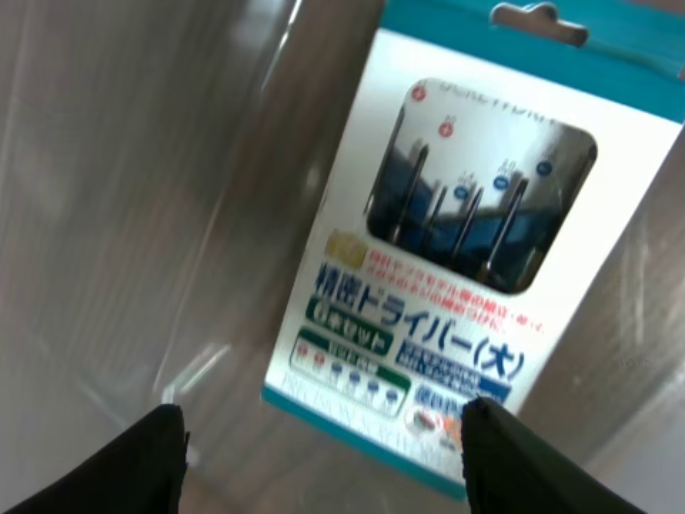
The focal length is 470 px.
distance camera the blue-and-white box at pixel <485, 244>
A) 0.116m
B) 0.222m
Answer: A)
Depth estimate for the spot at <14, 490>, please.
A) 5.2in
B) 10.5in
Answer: B)
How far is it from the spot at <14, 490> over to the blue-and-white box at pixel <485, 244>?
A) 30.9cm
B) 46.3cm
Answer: A)
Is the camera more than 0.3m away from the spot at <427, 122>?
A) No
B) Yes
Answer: A)
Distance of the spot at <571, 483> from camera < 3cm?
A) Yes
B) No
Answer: B)
